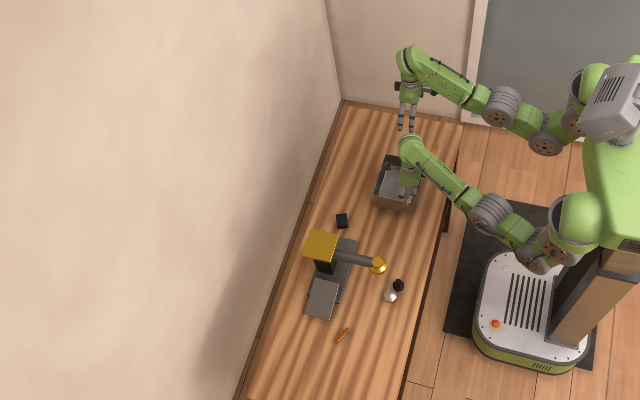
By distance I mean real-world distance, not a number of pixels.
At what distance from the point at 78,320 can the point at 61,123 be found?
511 millimetres

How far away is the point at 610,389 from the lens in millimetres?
2471

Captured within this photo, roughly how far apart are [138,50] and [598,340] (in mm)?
2259

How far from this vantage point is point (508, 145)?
3097mm

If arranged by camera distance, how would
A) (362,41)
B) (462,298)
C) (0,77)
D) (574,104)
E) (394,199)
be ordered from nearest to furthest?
(0,77), (574,104), (394,199), (462,298), (362,41)

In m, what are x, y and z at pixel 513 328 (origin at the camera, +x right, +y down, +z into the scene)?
(0.802, 0.533, 2.401)

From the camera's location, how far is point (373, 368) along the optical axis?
1.866 meters

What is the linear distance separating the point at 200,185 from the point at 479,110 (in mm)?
926

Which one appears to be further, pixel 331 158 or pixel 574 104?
pixel 331 158

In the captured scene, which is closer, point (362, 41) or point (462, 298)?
point (462, 298)

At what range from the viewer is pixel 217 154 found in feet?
6.574

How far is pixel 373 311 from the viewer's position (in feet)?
6.410

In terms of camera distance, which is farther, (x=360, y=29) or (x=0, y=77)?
(x=360, y=29)

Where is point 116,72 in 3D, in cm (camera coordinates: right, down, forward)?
(-49.0, -30.7, 139.4)

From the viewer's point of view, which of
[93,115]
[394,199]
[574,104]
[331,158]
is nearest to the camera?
[93,115]

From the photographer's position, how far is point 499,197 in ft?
5.401

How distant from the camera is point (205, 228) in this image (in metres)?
2.034

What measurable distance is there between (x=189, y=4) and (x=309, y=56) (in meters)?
1.123

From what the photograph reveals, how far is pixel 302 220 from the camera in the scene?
10.029 ft

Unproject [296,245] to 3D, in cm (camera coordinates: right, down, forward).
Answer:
(-12.1, 23.5, 299.4)

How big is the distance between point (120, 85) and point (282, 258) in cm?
167.1

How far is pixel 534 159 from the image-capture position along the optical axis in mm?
3036

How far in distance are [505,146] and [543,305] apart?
99.0cm
